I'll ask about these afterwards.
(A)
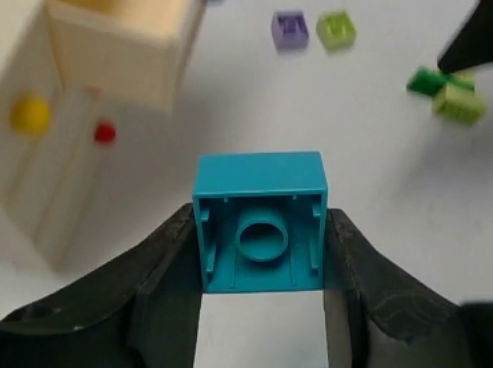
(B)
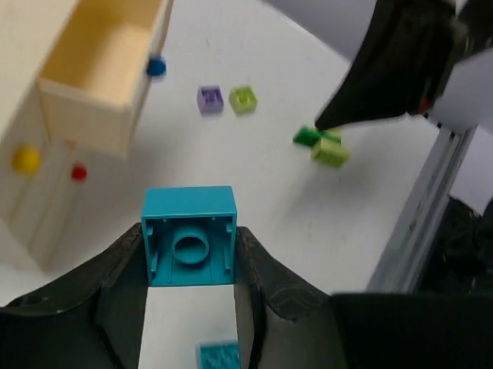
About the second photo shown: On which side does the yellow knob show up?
left
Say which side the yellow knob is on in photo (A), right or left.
left
